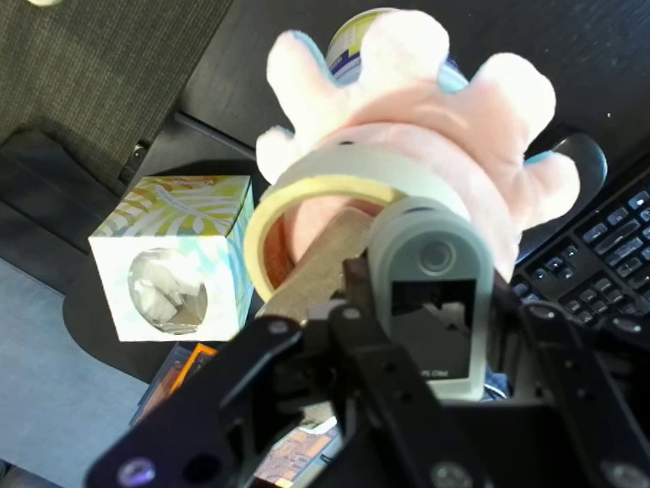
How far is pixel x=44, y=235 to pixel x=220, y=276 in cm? 79.4
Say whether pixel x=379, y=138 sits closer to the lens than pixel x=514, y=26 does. Yep.
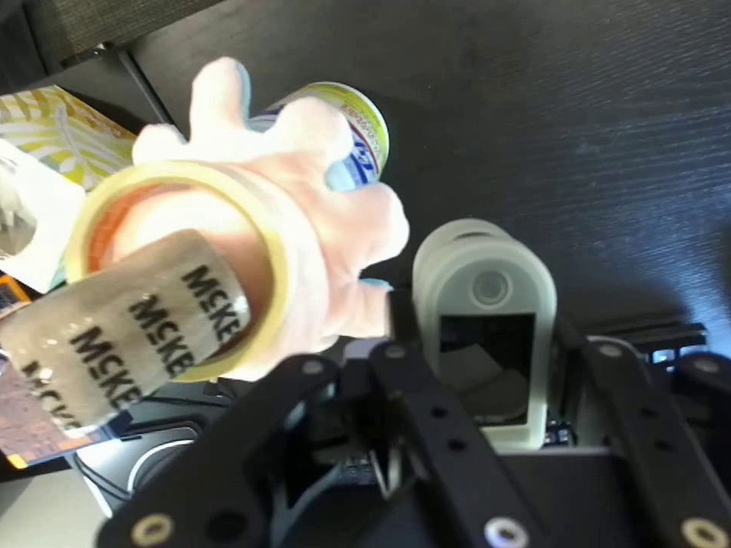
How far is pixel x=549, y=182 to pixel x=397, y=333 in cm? 41.3
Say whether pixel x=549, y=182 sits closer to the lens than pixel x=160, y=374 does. Nope.
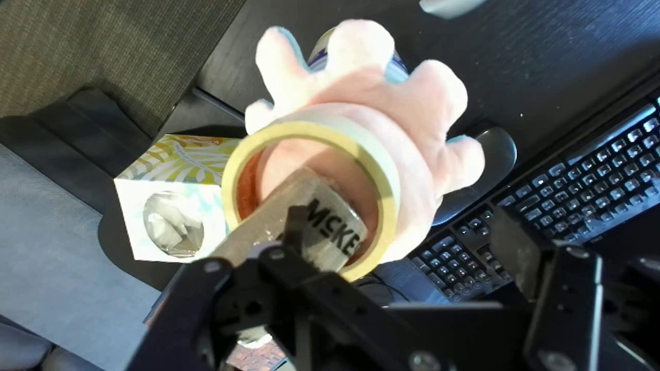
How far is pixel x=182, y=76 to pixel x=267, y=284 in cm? 124.4
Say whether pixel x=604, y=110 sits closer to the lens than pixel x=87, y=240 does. Yep.
